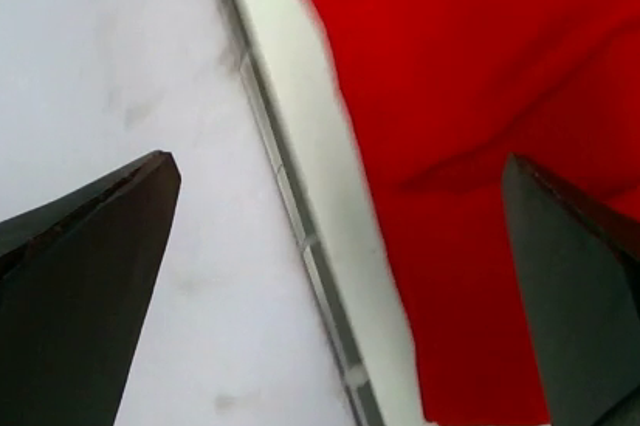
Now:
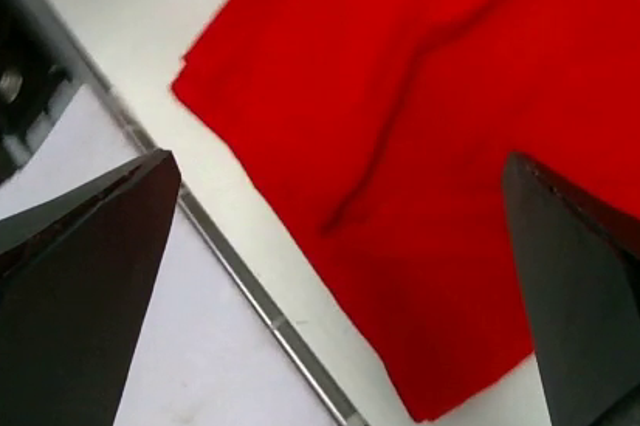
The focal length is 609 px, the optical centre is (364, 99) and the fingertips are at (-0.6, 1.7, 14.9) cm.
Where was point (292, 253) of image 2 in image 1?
[355, 185]
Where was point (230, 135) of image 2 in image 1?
[330, 22]
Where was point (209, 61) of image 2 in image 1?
out of view
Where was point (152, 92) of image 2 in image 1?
out of view
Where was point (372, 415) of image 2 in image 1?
[381, 382]
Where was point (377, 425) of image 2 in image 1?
[381, 392]
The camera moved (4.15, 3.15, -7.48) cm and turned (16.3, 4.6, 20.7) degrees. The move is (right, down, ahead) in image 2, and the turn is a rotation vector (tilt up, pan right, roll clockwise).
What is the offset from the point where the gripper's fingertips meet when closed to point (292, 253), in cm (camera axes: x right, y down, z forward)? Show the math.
Match in image 1: (355, 185)
Lens distortion: small
Corrected for the turn = (355, 185) rotated by (-16.3, -4.6, -20.7) degrees = (371, 378)
Parallax in y = 378 - 253 = 125 px
Pixels from centre = 378 - 99 = 279 px
Depth = (focal length * move down - pixels from centre * move ahead) / parallax = (609 * 3.15 - 279 * (-7.48)) / 125 = (1918.35 - (-2086.92)) / 125 = 4005.27 / 125 = 32.0 cm
Right of the camera = (x - centre x) * depth / focal length = (292 - 364) * 32.0 / 609 = -3.8 cm
Down from the camera = (y - centre y) * depth / focal length = (253 - 99) * 32.0 / 609 = 8.1 cm
From the fingertips = (right, down, depth) - fingertips = (-3.8, 8.1, 32.0) - (-0.6, 1.7, 14.9) = (-3.2, 6.4, 17.1) cm
Would closing now pinch that exact spot? no
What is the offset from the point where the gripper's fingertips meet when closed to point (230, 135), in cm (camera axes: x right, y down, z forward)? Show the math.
Match in image 1: (330, 22)
Lens distortion: small
Corrected for the turn = (330, 22) rotated by (-16.3, -4.6, -20.7) degrees = (287, 219)
Parallax in y = 219 - 135 = 84 px
Pixels from centre = 219 - 99 = 120 px
Depth = (focal length * move down - pixels from centre * move ahead) / parallax = (609 * 3.15 - 120 * (-7.48)) / 84 = (1918.35 - (-897.6)) / 84 = 2815.95 / 84 = 33.5 cm
Right of the camera = (x - centre x) * depth / focal length = (230 - 364) * 33.5 / 609 = -7.4 cm
Down from the camera = (y - centre y) * depth / focal length = (135 - 99) * 33.5 / 609 = 2.0 cm
From the fingertips = (right, down, depth) - fingertips = (-7.4, 2.0, 33.5) - (-0.6, 1.7, 14.9) = (-6.8, 0.3, 18.6) cm
Would closing now pinch that exact spot? no
